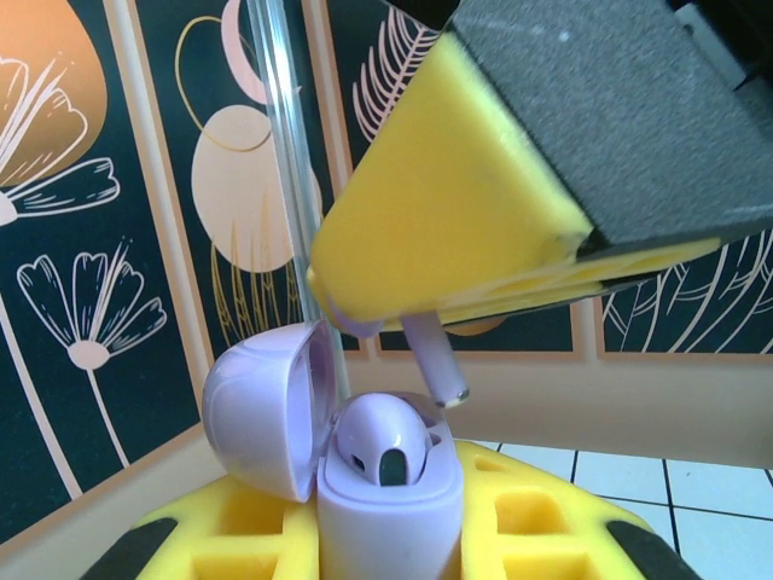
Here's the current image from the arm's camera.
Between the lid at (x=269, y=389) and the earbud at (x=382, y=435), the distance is 16 millimetres.
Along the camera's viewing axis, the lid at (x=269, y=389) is 64 millimetres out.
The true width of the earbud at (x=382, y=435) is 13 millimetres.
